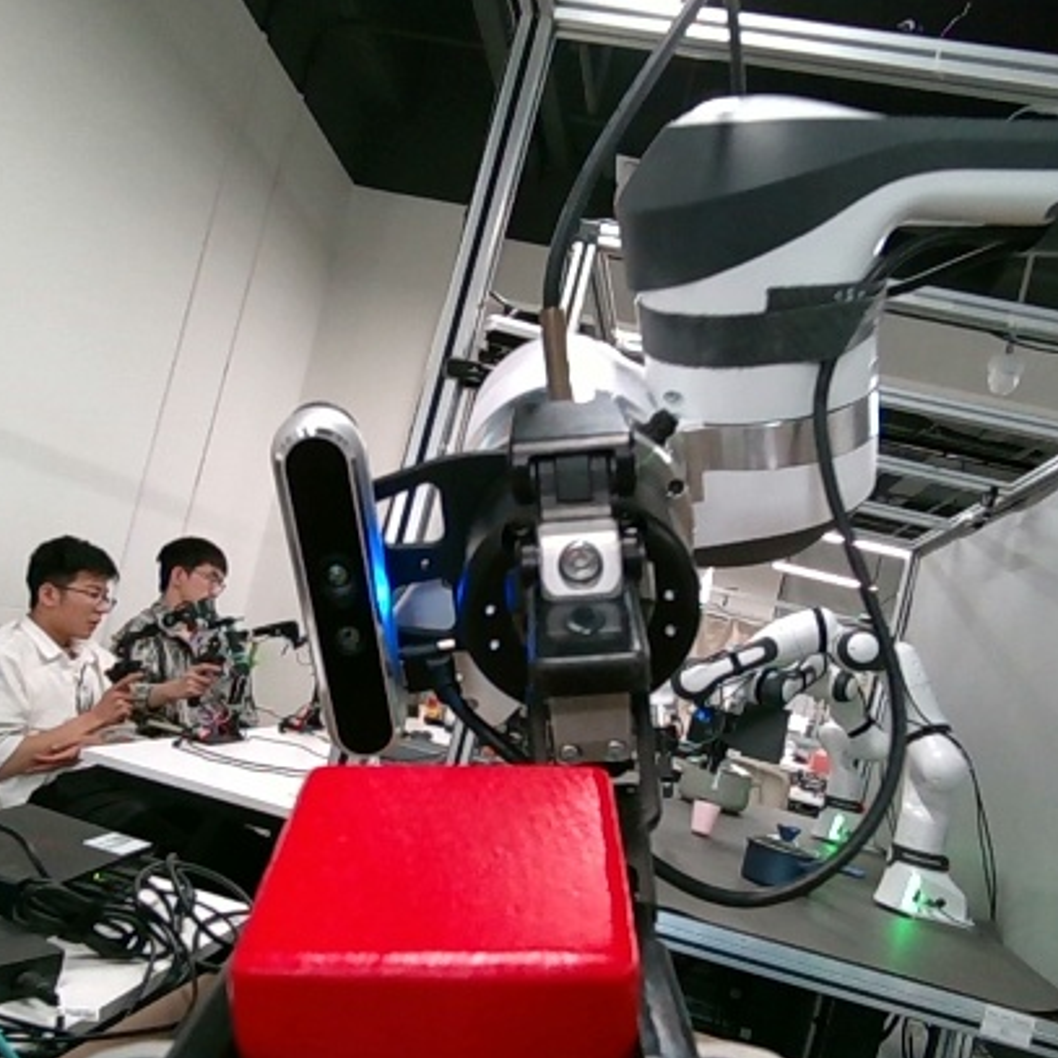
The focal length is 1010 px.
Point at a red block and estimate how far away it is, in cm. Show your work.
Position in the image: (432, 976)
Edges: (232, 995), (638, 995)
Apparent size = 638 - 232 = 406 px
True size ≈ 5.0 cm
Depth = focal length × true size / apparent size = 1010 × 5.0 / 406 = 12.4 cm
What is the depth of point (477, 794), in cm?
15.4
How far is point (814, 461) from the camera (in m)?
0.39
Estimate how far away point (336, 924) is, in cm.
12.8
